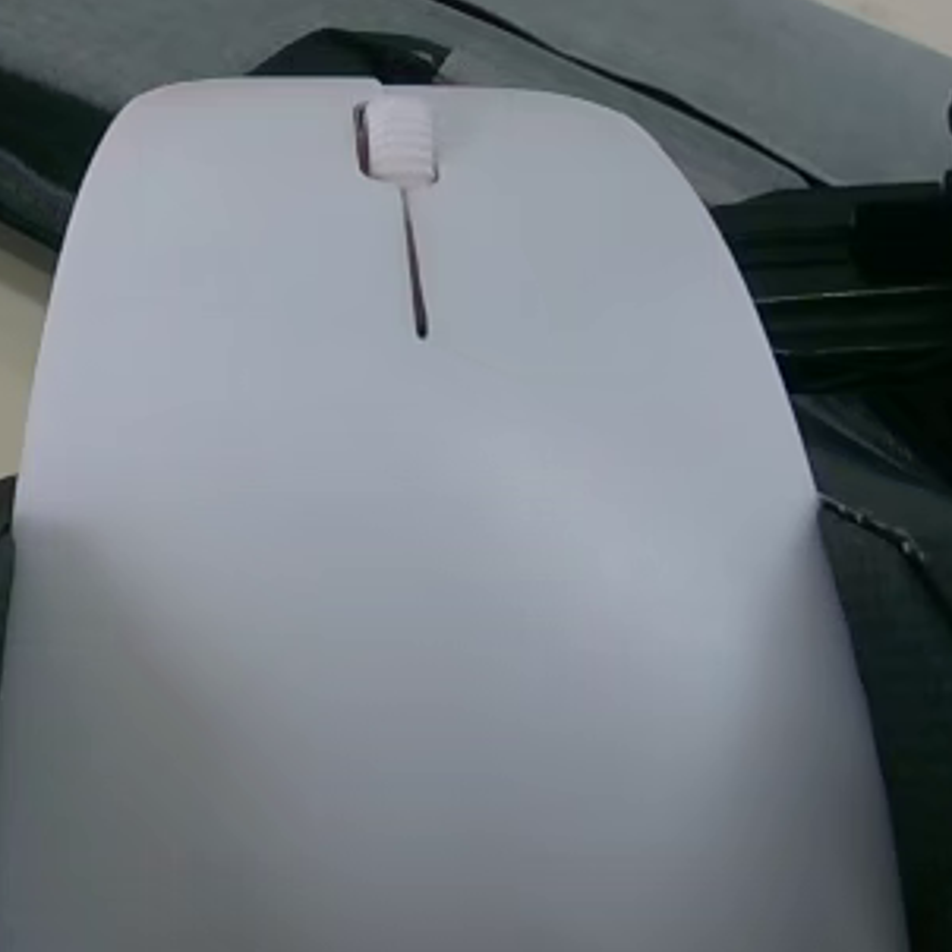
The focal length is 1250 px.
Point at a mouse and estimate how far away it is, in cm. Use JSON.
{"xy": [439, 799], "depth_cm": 6.8}
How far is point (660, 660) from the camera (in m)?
0.07
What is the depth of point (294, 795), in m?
0.07
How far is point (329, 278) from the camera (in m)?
0.09
